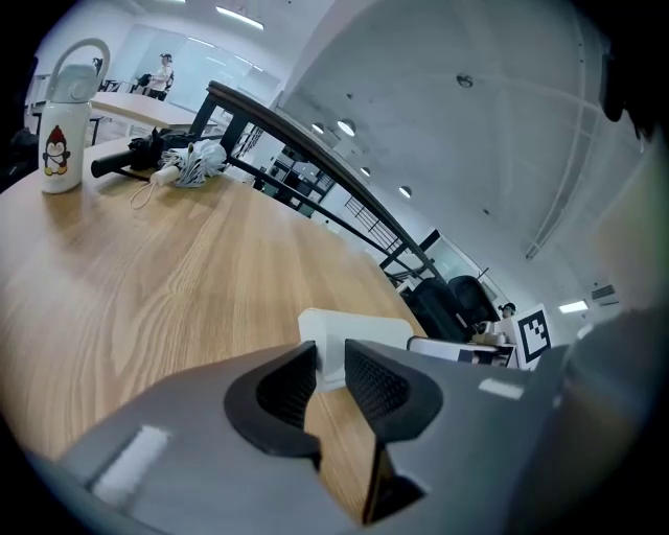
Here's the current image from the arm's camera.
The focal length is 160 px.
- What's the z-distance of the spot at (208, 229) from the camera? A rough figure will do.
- 9 inches.
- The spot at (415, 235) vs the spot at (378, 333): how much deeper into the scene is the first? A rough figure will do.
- 208 inches.
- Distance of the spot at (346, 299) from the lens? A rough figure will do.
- 15 inches.
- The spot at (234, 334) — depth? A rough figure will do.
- 6 inches.
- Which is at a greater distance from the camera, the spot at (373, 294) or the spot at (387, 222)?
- The spot at (387, 222).
